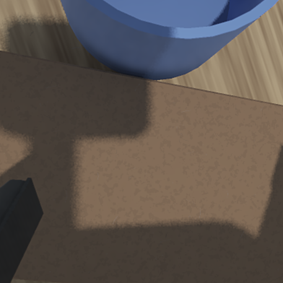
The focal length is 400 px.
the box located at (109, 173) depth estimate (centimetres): 16.9
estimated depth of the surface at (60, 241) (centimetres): 16.8
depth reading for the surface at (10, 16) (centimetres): 19.1
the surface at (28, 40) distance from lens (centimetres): 19.1
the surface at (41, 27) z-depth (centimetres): 19.2
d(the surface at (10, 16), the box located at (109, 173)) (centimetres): 8.6
